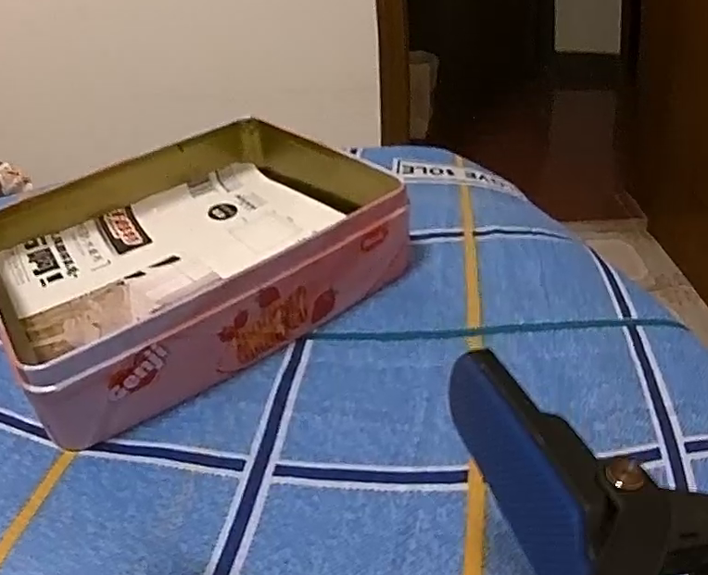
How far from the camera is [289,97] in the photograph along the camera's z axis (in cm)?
130.1

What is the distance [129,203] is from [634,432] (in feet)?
1.003

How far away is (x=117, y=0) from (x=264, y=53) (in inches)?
15.06

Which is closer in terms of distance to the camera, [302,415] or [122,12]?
[302,415]

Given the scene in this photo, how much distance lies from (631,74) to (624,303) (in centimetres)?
314.1

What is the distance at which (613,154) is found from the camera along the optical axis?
6.467ft

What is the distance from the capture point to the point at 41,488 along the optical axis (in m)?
0.187

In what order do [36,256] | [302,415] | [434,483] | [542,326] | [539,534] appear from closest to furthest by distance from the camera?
1. [539,534]
2. [434,483]
3. [302,415]
4. [542,326]
5. [36,256]

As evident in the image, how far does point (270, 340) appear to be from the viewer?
0.817 feet

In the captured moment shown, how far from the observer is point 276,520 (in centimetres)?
18.5

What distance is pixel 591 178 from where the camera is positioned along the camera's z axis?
1.806m

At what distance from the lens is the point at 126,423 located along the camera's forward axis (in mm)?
215

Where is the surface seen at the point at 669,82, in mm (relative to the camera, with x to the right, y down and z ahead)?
(871, -478, 1274)

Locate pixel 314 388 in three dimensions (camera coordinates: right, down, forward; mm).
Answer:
(-15, 43, 237)

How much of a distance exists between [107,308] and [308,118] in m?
1.141

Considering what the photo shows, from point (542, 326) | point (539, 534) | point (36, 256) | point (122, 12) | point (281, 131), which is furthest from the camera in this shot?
point (122, 12)

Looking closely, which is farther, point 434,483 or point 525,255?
point 525,255

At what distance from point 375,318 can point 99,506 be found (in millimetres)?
149

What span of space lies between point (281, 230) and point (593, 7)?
3020 millimetres

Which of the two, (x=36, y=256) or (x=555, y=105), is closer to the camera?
(x=36, y=256)

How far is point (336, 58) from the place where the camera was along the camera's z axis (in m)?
1.251

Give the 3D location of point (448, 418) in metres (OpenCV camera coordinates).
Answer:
(0.038, 0.052, 0.219)

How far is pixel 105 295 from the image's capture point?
11.18 inches
